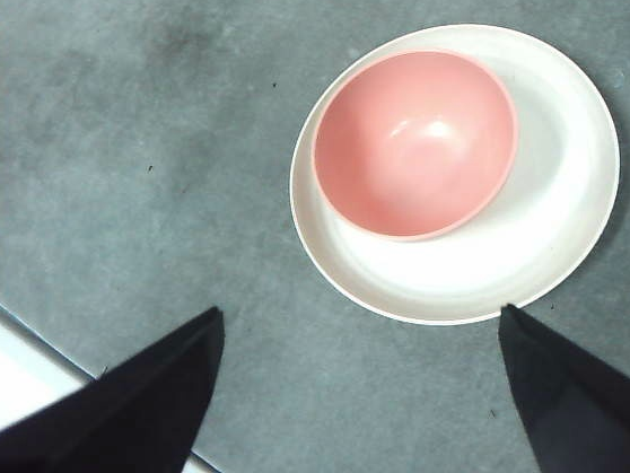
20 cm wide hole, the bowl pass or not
yep

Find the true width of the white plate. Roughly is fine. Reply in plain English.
Best guess: 20 cm.

